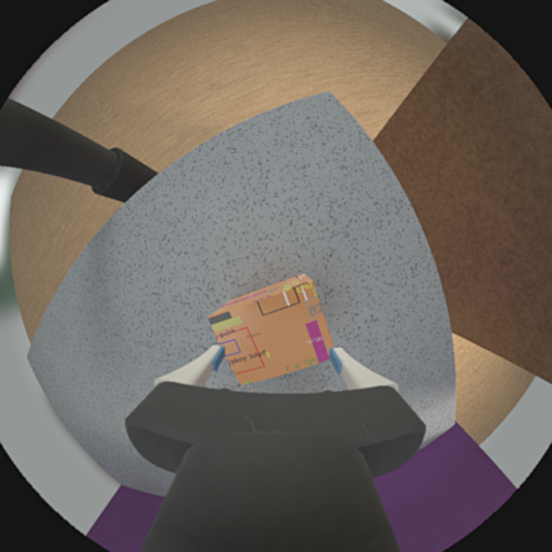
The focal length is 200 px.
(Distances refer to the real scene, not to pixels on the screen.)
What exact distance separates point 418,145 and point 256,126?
1.463ft

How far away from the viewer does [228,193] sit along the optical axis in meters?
0.236

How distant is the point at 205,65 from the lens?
98.4cm

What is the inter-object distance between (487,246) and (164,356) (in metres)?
0.722

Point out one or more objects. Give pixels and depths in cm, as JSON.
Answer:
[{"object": "box", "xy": [273, 330], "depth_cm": 16.9}]

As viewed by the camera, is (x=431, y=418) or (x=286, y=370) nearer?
(x=286, y=370)

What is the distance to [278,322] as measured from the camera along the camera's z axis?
0.168 m

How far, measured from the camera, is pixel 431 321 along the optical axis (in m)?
0.239

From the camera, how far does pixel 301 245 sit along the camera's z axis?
238 mm

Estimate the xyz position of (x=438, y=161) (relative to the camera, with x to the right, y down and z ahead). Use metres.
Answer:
(0.407, -0.288, 0.325)

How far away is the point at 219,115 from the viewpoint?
1.039 meters

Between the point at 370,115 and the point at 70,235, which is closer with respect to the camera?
the point at 370,115

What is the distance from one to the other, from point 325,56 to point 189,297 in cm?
212.2

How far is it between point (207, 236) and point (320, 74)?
1747mm

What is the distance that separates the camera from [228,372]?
0.257m

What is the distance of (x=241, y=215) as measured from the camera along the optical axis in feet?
0.781

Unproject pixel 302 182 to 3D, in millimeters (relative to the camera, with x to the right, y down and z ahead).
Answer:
(33, -117, 231)

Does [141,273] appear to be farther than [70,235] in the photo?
No
